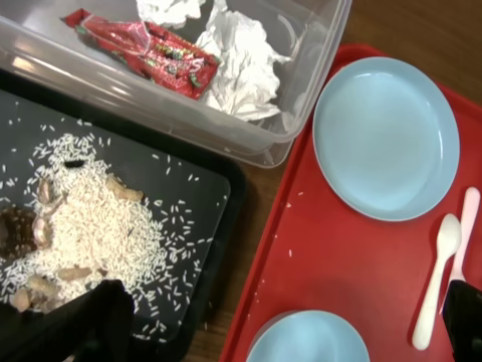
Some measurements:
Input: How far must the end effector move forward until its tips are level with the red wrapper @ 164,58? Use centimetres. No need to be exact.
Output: 25 centimetres.
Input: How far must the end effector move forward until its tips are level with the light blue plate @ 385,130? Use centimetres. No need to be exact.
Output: 30 centimetres.
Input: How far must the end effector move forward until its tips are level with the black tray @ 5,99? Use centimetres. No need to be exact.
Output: 21 centimetres.
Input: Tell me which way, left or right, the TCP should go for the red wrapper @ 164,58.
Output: Left.
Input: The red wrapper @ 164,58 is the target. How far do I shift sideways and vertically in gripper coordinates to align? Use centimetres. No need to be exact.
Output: 12 centimetres left and 4 centimetres up.
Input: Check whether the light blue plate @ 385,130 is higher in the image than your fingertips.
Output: Yes.
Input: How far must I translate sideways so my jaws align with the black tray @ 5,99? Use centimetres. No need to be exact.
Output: 25 centimetres left.
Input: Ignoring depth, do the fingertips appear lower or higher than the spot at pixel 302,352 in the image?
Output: Higher.
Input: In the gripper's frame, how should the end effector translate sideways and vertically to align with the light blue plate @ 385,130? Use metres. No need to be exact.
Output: 0.11 metres right and 0.04 metres down.
